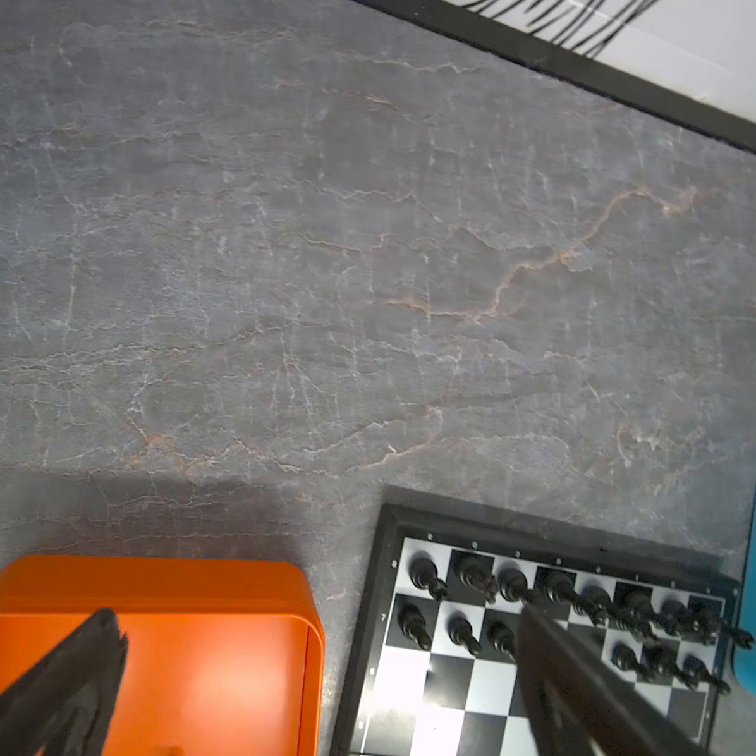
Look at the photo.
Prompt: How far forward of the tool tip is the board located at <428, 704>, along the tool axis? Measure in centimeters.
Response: ~9.5 centimeters

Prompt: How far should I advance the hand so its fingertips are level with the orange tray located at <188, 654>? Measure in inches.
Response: ~4.0 inches

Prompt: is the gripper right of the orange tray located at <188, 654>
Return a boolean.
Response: true

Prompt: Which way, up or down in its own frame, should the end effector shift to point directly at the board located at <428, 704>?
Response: down

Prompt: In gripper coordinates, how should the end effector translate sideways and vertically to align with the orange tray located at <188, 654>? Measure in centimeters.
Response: left 7.9 centimeters and down 16.4 centimeters

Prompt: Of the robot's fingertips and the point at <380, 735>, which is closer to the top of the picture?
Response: the robot's fingertips

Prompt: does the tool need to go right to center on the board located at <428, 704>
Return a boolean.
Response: true

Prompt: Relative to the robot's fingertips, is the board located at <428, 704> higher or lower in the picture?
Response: lower

